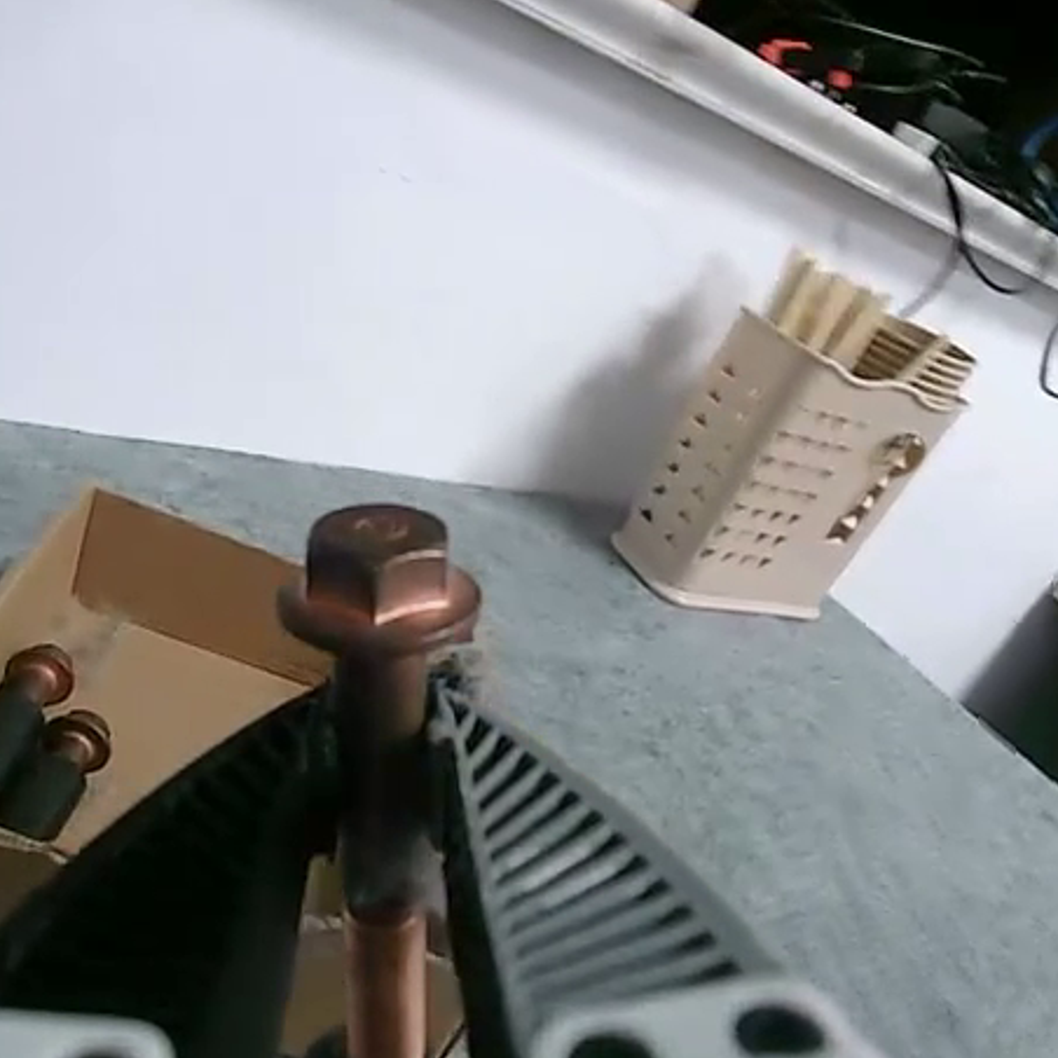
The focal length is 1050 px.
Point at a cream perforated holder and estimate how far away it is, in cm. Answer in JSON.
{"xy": [804, 466], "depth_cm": 62.2}
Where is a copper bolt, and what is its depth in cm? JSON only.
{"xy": [382, 600], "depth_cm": 11.2}
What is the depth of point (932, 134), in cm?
72.2
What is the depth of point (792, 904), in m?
0.424
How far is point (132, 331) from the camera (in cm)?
50.9
